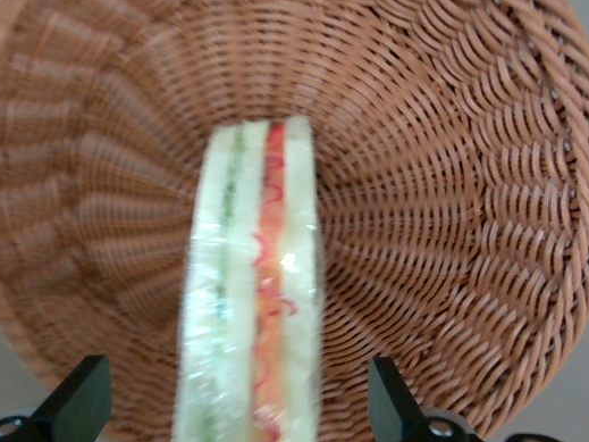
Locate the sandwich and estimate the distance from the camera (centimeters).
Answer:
(251,331), 15.7 centimeters

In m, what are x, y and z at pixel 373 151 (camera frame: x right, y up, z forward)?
(0.039, 0.034, 0.218)

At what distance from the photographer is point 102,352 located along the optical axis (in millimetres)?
248

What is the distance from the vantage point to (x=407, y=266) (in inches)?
9.24

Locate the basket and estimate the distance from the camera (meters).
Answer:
(454, 171), 0.219 meters

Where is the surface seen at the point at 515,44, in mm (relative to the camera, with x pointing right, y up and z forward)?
(84, 67, 170)

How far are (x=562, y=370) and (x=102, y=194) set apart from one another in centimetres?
27.9

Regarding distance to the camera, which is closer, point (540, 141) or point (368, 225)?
point (540, 141)

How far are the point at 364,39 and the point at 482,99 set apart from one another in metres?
0.060

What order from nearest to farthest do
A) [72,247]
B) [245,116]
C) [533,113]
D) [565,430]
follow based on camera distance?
[533,113]
[245,116]
[72,247]
[565,430]

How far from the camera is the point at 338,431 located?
24.7cm

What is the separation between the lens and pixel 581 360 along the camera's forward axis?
0.255 meters

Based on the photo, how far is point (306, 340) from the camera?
16.1cm

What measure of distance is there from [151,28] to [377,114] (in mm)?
116

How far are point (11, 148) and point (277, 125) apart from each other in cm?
13.0

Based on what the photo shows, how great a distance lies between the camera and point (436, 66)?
0.678ft

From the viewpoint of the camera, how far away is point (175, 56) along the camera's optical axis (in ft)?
0.701

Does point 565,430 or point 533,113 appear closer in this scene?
point 533,113

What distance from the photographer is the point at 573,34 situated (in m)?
0.159
